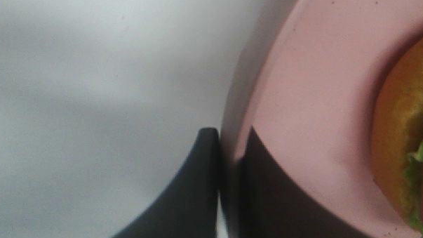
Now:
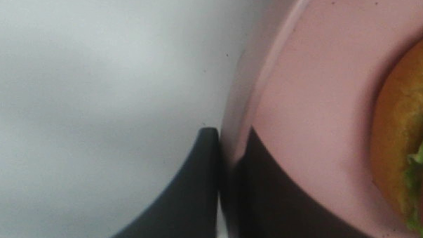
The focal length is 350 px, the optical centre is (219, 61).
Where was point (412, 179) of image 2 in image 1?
moved
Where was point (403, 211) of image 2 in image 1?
moved
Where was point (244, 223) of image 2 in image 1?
on the gripper
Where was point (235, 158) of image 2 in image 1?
on the gripper
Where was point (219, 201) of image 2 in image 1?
on the gripper
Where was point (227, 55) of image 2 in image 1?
hidden
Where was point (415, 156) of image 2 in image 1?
moved
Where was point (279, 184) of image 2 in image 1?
on the gripper
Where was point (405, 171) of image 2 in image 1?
moved
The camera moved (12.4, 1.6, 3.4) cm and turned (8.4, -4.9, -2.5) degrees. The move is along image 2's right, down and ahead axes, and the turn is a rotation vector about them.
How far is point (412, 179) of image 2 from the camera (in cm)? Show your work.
Same point in image 1: it moved, so can't triangulate
Depth by eye ≈ 12.0 cm
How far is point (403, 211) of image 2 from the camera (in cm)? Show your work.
Same point in image 1: it moved, so can't triangulate
Depth by eye ≈ 12.4 cm
